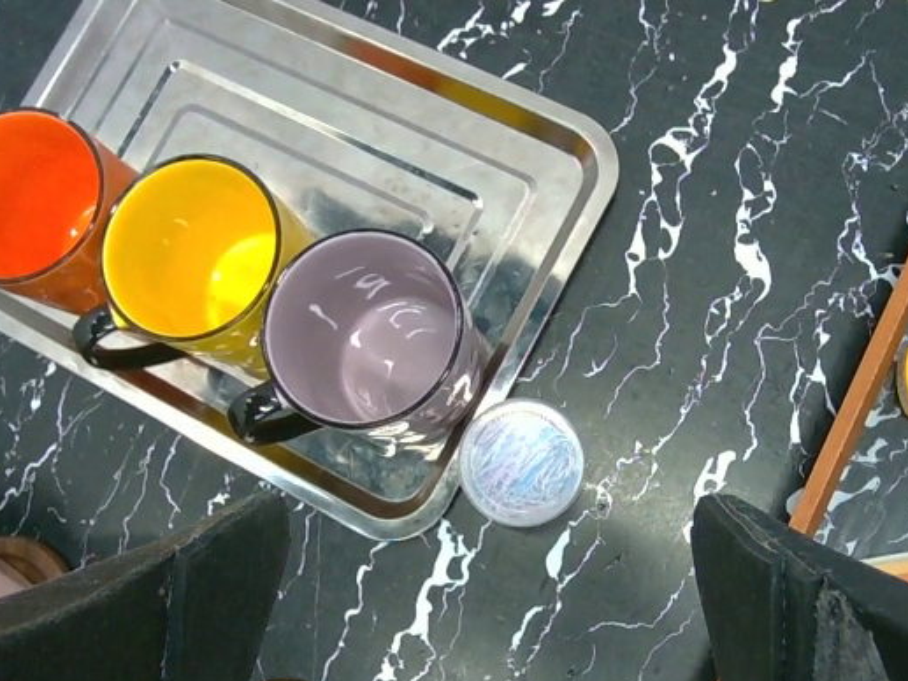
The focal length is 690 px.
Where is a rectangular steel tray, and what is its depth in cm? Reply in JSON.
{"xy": [367, 127], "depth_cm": 40.3}
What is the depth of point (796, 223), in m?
0.373
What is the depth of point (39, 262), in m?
0.371
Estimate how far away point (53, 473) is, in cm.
39.5
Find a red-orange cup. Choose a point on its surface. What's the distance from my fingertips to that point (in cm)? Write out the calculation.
Where the fingertips would meet: at (488, 505), depth ~ 14.9 cm
Red-orange cup: at (43, 183), depth ~ 35.9 cm
Forward = object depth - fingertip depth = 35.9 - 14.9 = 21.0 cm
Right of the fingertips ~ -24.6 cm
Down from the fingertips ~ -14.5 cm
Distance = sqrt(forward**2 + right**2 + down**2) = sqrt(21.0**2 + (-24.6)**2 + (-14.5)**2) = 35.4 cm
